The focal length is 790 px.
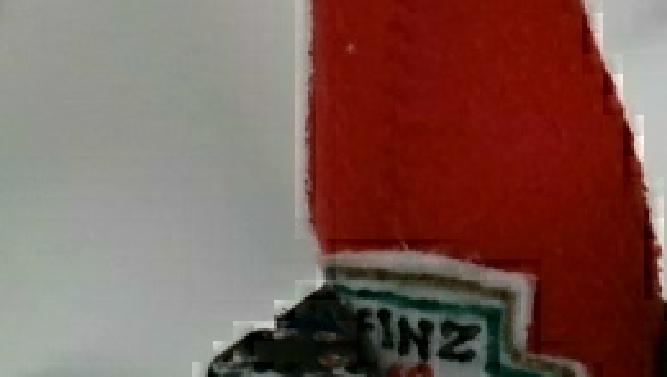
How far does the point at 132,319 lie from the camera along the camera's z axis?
301 millimetres

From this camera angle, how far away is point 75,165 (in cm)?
30.7

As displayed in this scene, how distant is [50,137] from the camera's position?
0.309 meters

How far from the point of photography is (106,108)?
1.015 ft

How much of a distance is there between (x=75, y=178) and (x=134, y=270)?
4.3 centimetres

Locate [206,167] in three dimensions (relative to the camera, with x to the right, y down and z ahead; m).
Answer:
(-0.049, -0.008, 0.307)

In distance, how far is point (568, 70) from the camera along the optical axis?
0.139 meters

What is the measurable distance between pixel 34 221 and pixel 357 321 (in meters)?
0.205

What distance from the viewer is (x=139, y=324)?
0.301m

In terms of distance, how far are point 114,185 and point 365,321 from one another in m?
0.191

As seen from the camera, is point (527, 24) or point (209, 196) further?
point (209, 196)

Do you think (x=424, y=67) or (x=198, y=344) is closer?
(x=424, y=67)

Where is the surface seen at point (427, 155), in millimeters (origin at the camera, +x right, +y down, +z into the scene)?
(16, -6, 137)

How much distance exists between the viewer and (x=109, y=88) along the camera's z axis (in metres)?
0.310

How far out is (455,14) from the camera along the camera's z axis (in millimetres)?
136

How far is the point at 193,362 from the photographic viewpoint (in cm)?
30.1

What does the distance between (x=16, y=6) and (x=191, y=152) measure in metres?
0.092

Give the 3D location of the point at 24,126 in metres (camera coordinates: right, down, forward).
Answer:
(-0.120, -0.024, 0.310)

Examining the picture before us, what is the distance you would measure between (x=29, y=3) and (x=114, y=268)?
0.365 feet

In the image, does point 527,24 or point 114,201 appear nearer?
point 527,24

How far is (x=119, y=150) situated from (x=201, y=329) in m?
0.076
